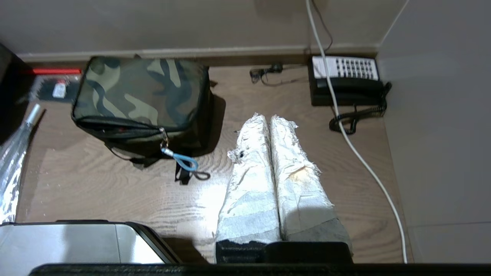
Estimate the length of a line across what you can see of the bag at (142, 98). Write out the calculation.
Real size ≈ 29.8 cm
Edges: (139, 163), (144, 59)
Apparent size = √((144 − 139)² + (163 − 59)²) = 104 px
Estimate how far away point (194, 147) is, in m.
0.69
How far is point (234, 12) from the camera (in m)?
0.64
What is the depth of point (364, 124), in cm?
73.4
